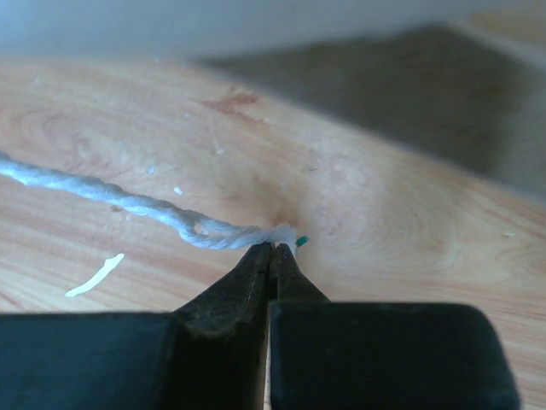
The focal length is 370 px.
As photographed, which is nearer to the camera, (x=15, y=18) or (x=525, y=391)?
(x=15, y=18)

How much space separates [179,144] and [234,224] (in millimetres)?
41

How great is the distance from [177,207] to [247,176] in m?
0.034

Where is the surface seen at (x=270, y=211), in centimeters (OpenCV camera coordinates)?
(-0.1, 0.3, 16.3)

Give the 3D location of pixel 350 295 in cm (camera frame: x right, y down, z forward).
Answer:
(3.7, 4.3, 17.2)

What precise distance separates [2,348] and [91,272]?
149 millimetres

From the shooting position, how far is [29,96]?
0.152 metres

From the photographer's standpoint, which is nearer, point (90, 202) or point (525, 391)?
point (90, 202)

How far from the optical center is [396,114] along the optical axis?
0.153 metres

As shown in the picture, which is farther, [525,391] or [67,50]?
[525,391]

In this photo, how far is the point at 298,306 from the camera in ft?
0.115

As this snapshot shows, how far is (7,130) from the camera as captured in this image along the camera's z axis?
0.508 ft

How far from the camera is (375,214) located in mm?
163

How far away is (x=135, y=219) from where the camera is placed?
16.4 centimetres

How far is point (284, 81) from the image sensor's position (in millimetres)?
150

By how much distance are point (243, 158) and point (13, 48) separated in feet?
0.329

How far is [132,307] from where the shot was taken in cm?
17.3

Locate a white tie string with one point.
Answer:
[210,231]
